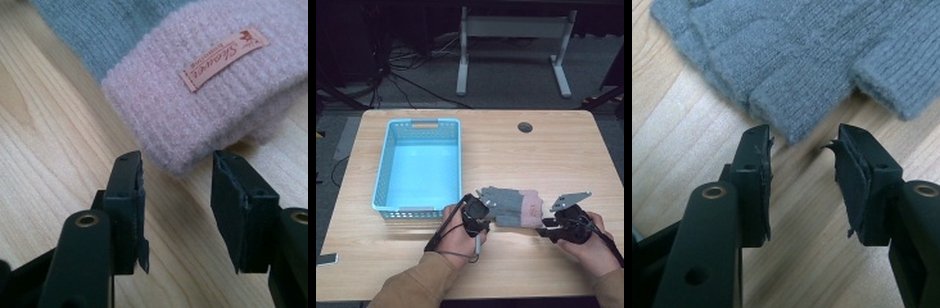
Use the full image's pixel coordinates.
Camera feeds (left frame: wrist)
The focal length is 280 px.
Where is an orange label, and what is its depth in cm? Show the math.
Pixel: (226, 58)
Opposite edges: (185, 82), (259, 33)
Size in pixels = √((259 − 185)² + (82 − 33)²) = 89 px
Actual size ≈ 3.1 cm
Depth = focal length × actual size / size in pixels = 280 × 3.1 / 89 = 9.8 cm
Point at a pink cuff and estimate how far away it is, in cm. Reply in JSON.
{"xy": [240, 82], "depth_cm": 9.9}
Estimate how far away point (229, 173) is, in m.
0.081
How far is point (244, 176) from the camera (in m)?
0.078
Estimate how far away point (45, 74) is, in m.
0.143
